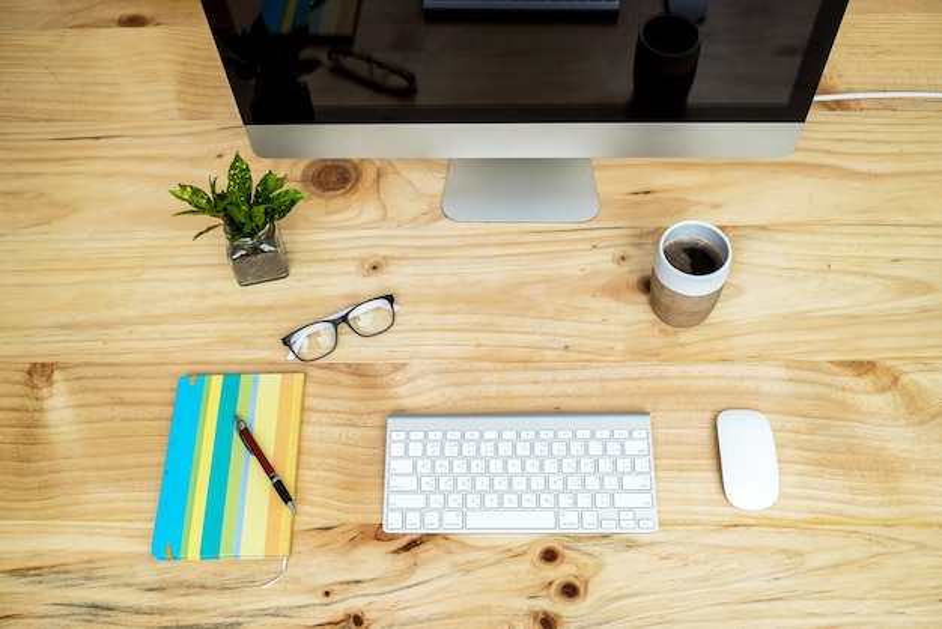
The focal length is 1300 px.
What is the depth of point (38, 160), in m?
1.62
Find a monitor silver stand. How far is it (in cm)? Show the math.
Pixel: (521, 190)
Opposite edges: (446, 190), (596, 191)
Apparent size = sqrt((596 - 446)^2 + (191 - 190)^2) = 150 px
Physical size: about 17.9 cm
Depth = focal length * physical size / apparent size = 1300 * 17.9 / 150 = 155.1 cm
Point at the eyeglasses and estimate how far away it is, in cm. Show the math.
Pixel: (328, 327)
Opposite edges: (288, 348), (398, 306)
Apparent size = sqrt((398 - 288)^2 + (348 - 306)^2) = 118 px
Physical size: about 13.2 cm
Depth = focal length * physical size / apparent size = 1300 * 13.2 / 118 = 145.4 cm
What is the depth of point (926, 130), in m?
1.58
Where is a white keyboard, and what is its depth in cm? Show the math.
Pixel: (521, 473)
Opposite edges: (385, 473), (653, 473)
Apparent size = 653 - 385 = 268 px
Physical size: about 27.8 cm
Depth = focal length * physical size / apparent size = 1300 * 27.8 / 268 = 134.9 cm
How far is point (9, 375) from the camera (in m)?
1.45
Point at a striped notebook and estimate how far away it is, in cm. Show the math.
Pixel: (226, 468)
Opposite edges: (203, 559), (255, 373)
Apparent size = sqrt((255 - 203)^2 + (559 - 373)^2) = 193 px
Physical size: about 20.2 cm
Depth = focal length * physical size / apparent size = 1300 * 20.2 / 193 = 136.1 cm
